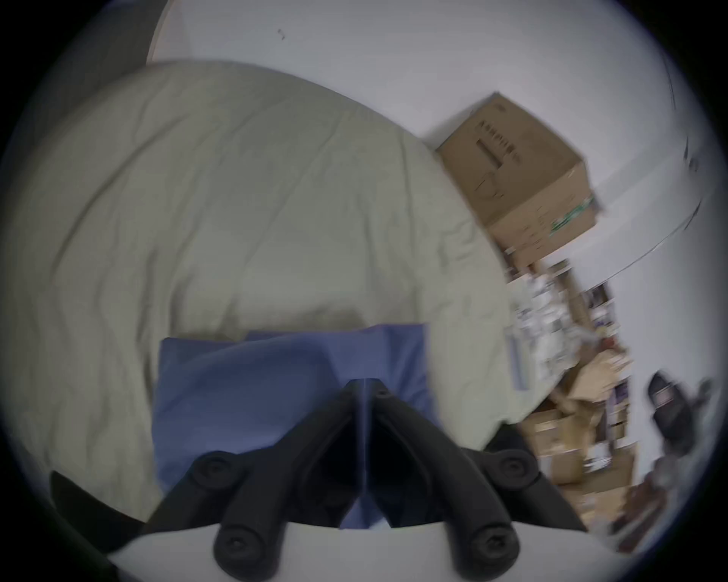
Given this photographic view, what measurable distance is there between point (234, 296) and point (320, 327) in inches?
3.43

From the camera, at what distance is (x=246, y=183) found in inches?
8.93

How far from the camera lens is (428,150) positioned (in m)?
0.813

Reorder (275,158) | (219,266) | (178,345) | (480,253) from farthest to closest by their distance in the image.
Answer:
(480,253) > (275,158) > (219,266) > (178,345)

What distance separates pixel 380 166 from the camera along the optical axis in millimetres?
440

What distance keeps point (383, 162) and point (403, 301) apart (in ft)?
1.214

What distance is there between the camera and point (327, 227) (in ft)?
0.874

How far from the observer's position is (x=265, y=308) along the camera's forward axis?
18.3 cm

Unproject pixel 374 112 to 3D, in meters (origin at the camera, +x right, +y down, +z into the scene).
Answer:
(0.042, -0.764, 0.712)

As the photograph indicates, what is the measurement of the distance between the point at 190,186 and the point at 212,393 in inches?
9.05

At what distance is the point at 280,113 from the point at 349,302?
0.453 metres

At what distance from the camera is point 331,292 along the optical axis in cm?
22.9

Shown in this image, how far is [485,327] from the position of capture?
375mm

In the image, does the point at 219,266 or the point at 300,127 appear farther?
the point at 300,127

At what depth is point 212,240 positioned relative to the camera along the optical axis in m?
0.178

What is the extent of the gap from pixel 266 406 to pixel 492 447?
13.60 inches

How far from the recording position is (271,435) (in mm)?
126

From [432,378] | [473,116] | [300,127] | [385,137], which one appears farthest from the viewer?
[473,116]

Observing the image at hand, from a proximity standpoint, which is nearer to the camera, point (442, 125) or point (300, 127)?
point (300, 127)

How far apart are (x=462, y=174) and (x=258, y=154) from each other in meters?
0.870

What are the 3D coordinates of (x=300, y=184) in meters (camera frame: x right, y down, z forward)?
(-0.091, -0.153, 0.275)

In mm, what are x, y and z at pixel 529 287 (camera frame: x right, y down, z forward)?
(523, -15, 552)

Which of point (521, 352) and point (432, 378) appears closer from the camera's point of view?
point (432, 378)
